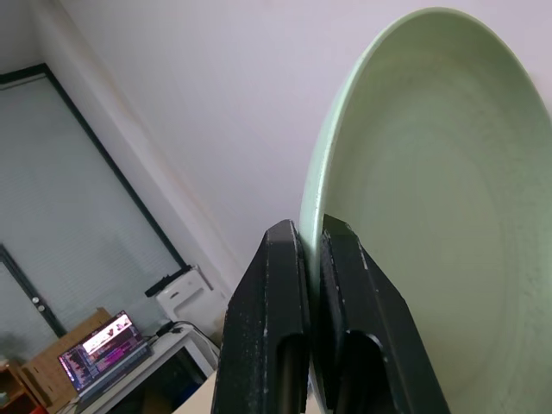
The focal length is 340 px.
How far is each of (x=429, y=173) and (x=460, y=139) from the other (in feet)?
0.105

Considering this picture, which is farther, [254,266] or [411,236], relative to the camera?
[411,236]

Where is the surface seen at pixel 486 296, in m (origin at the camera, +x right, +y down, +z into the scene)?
(0.099, 0.042, 0.156)

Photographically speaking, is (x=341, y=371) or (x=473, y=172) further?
(x=473, y=172)

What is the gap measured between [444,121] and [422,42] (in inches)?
1.51

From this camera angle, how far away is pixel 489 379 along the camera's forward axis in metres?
0.146

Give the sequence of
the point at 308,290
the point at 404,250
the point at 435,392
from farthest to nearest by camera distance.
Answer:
the point at 404,250
the point at 308,290
the point at 435,392

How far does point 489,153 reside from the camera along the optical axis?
6.60 inches

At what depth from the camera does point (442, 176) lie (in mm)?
146

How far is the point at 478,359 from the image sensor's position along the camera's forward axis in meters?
0.147

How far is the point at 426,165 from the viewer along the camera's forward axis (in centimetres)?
14.0

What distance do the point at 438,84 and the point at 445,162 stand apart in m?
0.034

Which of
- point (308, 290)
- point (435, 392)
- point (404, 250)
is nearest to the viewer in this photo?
point (435, 392)

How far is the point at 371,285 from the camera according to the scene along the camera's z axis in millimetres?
67

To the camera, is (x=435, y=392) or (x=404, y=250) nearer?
(x=435, y=392)

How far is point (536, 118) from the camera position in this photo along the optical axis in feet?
0.557

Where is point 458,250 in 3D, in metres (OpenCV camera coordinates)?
(0.081, 0.019, 0.147)

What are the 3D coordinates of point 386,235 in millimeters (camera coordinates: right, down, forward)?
(42, 11, 124)

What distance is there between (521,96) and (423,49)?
72 mm

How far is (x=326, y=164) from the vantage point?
0.263 feet

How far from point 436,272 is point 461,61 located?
92mm

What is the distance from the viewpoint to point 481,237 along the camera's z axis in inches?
6.28

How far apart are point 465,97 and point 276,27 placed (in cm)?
77.8
